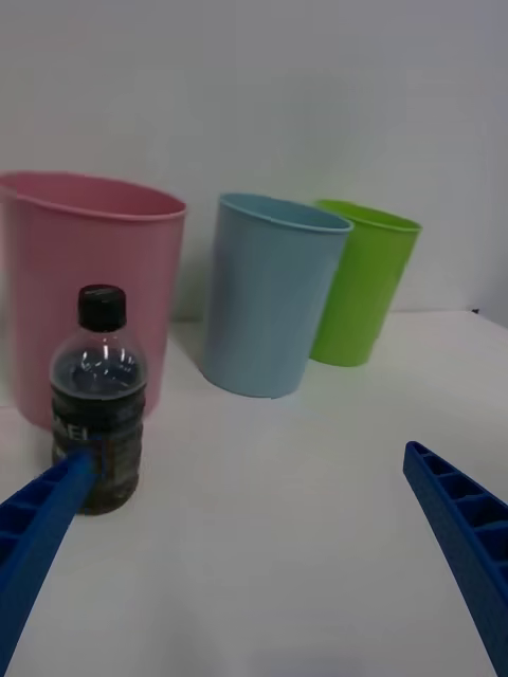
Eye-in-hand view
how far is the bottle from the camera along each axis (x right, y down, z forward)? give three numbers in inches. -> (-4.1, 1.2, 10.9)
